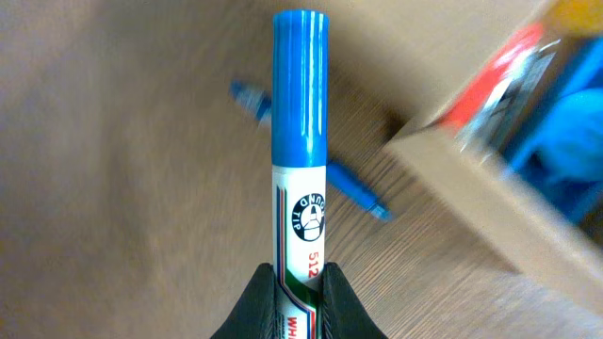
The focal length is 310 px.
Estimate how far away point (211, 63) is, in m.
0.23
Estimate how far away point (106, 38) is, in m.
0.23
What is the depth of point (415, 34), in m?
0.12
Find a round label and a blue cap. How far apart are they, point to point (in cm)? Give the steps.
Round label: pixel (308, 210), depth ≈ 8.0 cm
Blue cap: pixel (300, 62), depth ≈ 7.6 cm
Offset across the image ≈ 3.7 cm
Depth offset = 8.0 - 7.6 = 0.4 cm
Total distance = √(offset across the image² + depth offset²) = √(3.7² + 0.4²) = 3.7 cm
